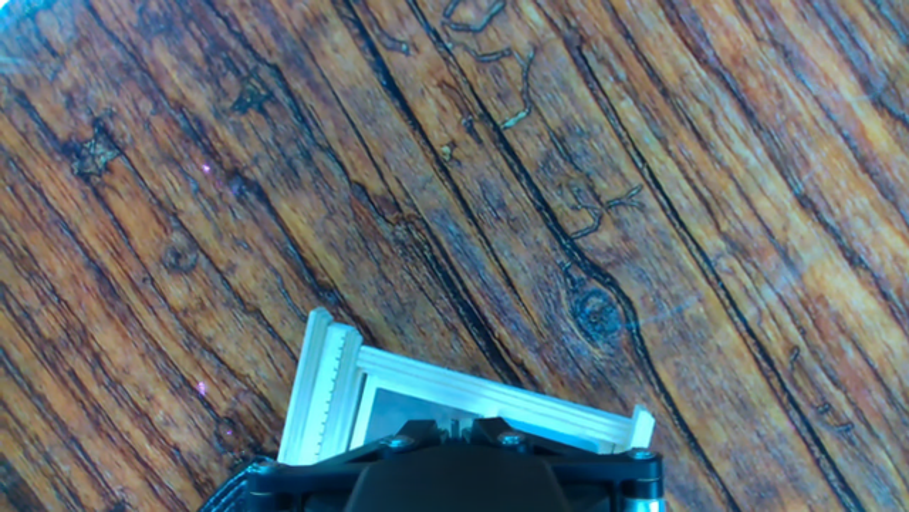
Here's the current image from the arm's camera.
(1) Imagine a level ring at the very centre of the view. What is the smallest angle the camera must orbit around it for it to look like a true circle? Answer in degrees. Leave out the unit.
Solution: 6
